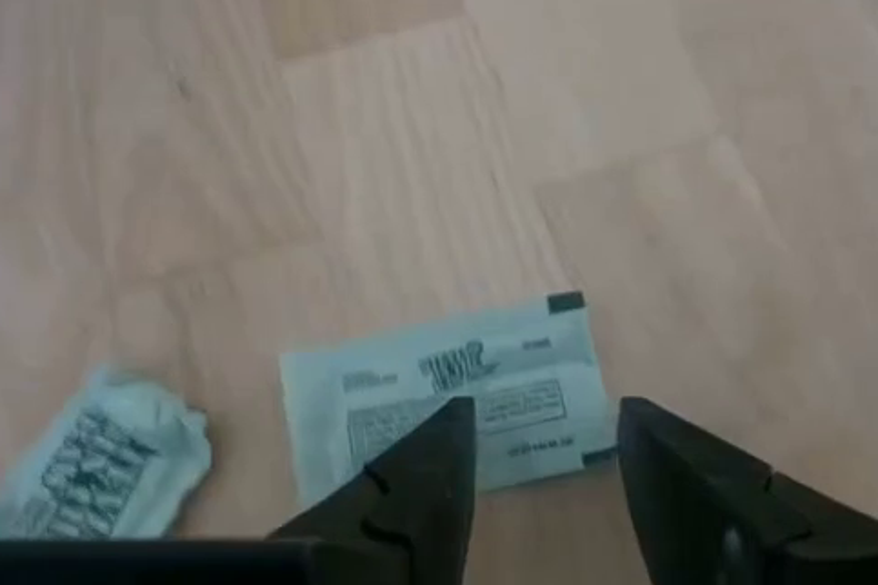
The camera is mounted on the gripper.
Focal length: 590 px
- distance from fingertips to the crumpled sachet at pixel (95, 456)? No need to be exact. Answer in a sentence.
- Measured at the fingertips, my distance to the crumpled sachet at pixel (95, 456) is 0.09 meters.
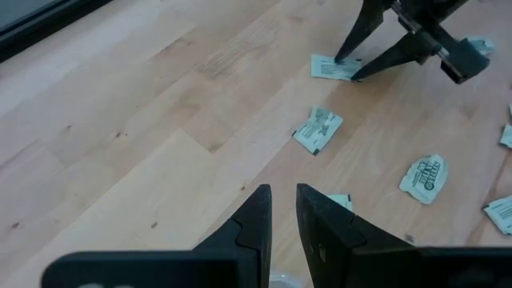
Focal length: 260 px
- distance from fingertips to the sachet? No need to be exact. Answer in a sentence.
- Measured at the fingertips, my distance to the sachet is 0.25 meters.
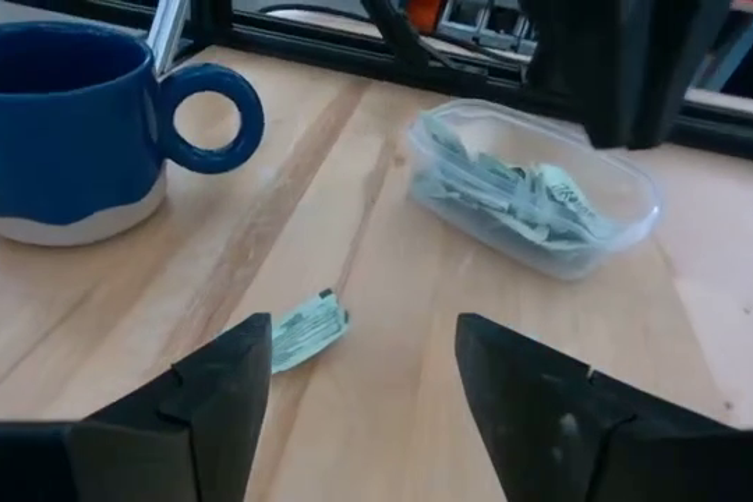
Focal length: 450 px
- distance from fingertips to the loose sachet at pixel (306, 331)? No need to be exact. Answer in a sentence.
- Measured at the fingertips, my distance to the loose sachet at pixel (306, 331) is 0.10 meters.
